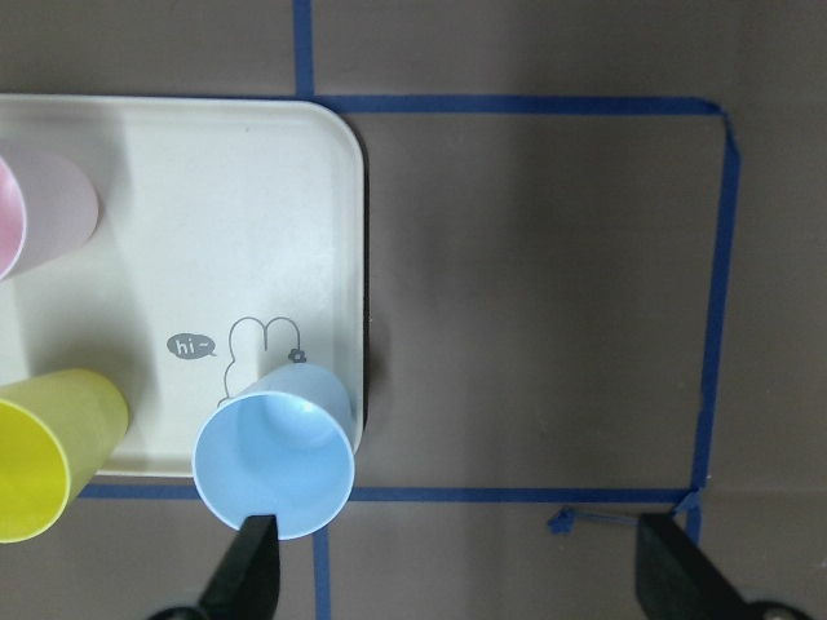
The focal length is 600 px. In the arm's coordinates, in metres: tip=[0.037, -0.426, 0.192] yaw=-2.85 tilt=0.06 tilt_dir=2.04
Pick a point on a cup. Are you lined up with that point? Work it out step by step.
Cup: pixel (274, 448)
Where the gripper would land: (436, 351)
Gap right in the image ≈ -0.096 m
Gap up in the image ≈ -0.054 m
Image right, in the arm's axes = (cos(yaw), sin(yaw)) = (cos(-2.85), sin(-2.85)) = (-0.958, -0.287)
Image up, in the arm's axes = (-sin(yaw), cos(yaw)) = (0.287, -0.958)
Move = gap right · image right + gap up · image up = -0.096 · (-0.958, -0.287) + (-0.054) · (0.287, -0.958) = (0.076, 0.079) m
Goal = tip + move = (0.037, -0.426) + (0.076, 0.079) = (0.113, -0.347) m
Distance to move = √(0.076² + 0.079²) = 0.110 m
Lined up (within 0.02 m)? 0.110 ≥ 0.02, so no
